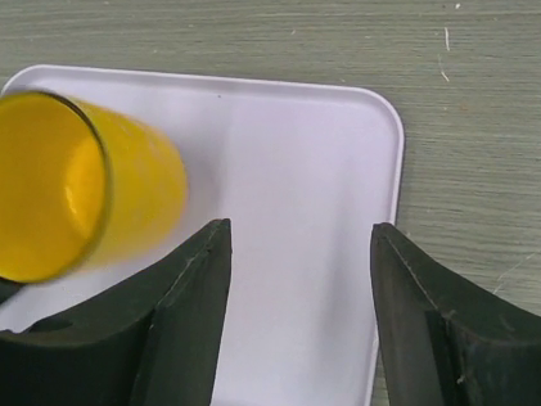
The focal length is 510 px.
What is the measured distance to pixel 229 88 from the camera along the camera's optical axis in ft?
1.167

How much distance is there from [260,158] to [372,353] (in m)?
0.142

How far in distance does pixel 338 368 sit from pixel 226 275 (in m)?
0.183

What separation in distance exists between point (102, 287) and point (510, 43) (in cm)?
31.7

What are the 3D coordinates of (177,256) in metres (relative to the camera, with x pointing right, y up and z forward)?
(-0.020, -0.012, 0.116)

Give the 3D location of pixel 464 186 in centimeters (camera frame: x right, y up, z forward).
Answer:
(11.9, 1.0, 30.2)

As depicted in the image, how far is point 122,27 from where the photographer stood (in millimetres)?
392

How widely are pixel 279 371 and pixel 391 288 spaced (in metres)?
0.222

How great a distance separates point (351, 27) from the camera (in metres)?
0.340

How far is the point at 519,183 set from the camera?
29.4cm

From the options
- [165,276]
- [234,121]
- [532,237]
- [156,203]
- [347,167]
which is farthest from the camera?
[234,121]

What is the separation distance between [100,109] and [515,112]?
0.794ft

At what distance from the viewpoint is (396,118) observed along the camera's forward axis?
0.312m

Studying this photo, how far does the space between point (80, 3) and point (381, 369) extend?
0.356 metres

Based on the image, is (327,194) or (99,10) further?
(99,10)

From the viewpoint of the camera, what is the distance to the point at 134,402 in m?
0.071

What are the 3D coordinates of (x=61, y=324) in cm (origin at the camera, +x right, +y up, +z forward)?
(-3.1, -1.8, 7.7)

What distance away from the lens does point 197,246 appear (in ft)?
0.402

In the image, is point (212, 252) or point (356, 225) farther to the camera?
point (356, 225)

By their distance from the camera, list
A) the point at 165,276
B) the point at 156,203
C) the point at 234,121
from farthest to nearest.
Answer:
the point at 234,121 → the point at 156,203 → the point at 165,276

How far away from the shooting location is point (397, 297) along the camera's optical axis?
0.103 meters

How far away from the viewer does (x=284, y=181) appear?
33.3cm
